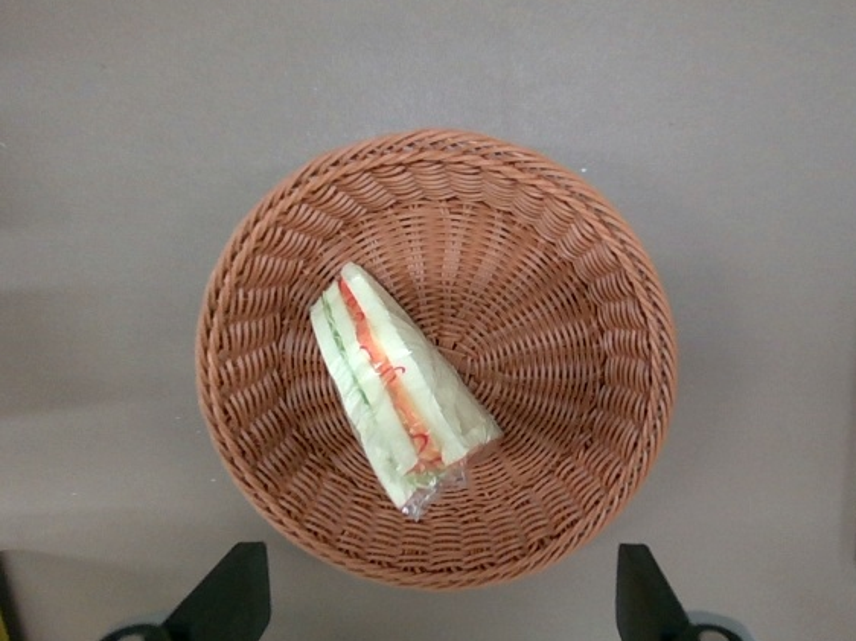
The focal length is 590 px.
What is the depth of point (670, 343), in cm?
35.2
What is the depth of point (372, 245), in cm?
37.8
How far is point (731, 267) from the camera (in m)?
0.402
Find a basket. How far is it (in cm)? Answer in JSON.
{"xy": [610, 264], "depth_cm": 35.1}
